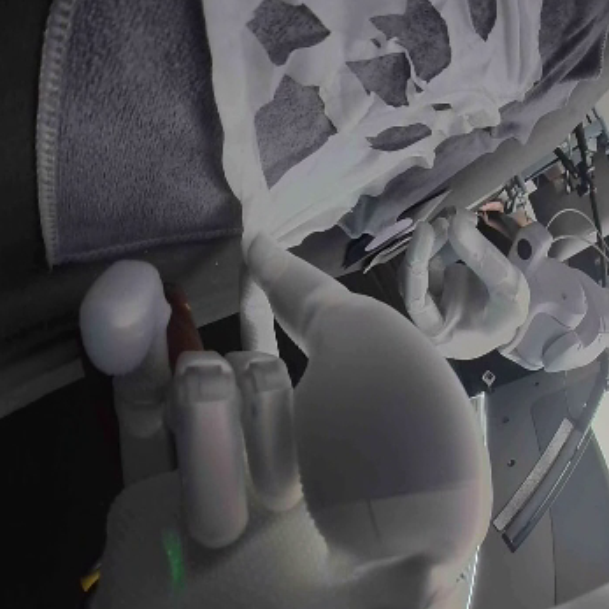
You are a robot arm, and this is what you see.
Input: Where along the depth axis is point [386, 183], counting from the camera?
Output: 17.5 cm
Input: I'd like to know the distance between point [429, 200] and point [383, 132].
Output: 22.5 cm
Input: Which of point [429, 200] or point [353, 225] is the shorter distance from the camera?
Output: point [353, 225]
Input: Say which is more distant from the camera: point [350, 244] or point [318, 193].
Output: point [350, 244]
Input: Taking 6 cm as the threshold, is point [383, 132] beyond it from the camera? Write 1 for yes and 0 for no.
Output: 1
